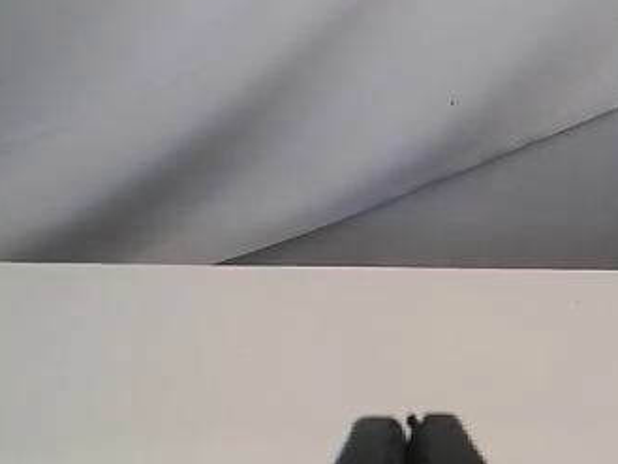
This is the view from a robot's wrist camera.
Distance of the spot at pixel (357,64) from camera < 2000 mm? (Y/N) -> Y
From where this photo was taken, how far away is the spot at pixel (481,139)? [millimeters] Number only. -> 951
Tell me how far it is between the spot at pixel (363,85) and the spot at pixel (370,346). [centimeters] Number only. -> 38.5
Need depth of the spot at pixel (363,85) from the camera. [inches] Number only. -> 36.0
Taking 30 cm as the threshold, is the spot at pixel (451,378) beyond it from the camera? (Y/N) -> Y
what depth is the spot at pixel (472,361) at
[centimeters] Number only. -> 58.0
